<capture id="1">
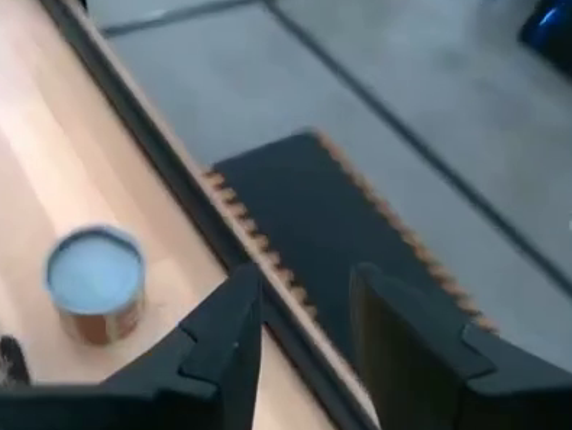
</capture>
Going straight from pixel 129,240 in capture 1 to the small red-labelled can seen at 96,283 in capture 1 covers 4 centimeters.
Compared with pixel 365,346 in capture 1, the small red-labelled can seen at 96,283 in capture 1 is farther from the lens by 20 centimeters.
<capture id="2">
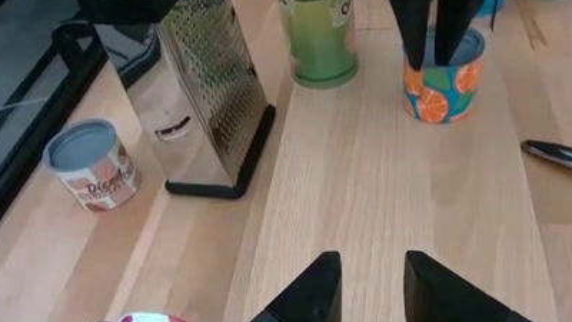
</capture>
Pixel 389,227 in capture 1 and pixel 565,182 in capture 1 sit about 92 centimeters from each other.
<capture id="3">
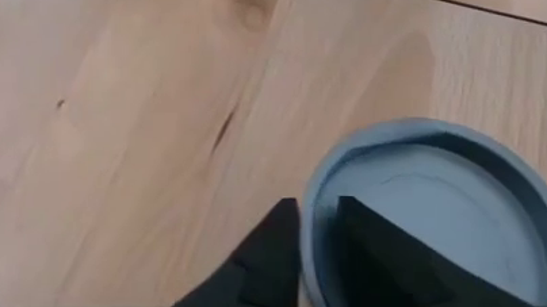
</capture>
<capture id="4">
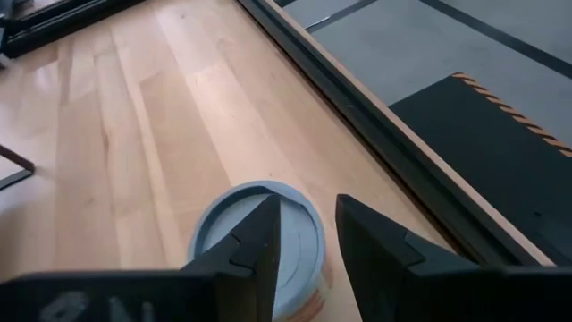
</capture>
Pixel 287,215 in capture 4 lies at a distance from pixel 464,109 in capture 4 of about 131 centimeters.
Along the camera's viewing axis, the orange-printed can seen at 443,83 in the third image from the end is 37 centimeters out.
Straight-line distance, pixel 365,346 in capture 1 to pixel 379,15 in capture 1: 255 centimeters.
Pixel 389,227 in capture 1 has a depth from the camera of 154 centimeters.
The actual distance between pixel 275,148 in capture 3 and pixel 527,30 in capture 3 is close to 13 centimeters.
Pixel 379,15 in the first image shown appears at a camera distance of 239 centimeters.
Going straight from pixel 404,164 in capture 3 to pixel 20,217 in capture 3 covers 18 centimeters.
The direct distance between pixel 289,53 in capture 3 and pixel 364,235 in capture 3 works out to 12 centimeters.
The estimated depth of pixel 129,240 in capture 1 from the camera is 32 centimeters.
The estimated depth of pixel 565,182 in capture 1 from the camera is 196 centimeters.
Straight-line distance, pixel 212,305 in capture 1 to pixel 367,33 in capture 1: 239 centimeters.
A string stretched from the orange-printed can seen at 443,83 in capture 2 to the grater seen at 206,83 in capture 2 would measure 19 centimeters.
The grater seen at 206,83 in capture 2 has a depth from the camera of 38 centimeters.
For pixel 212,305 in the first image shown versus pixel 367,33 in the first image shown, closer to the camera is pixel 212,305 in the first image shown.
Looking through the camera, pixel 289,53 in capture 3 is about 19 centimeters away.
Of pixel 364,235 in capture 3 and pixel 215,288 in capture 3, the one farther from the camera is pixel 364,235 in capture 3.
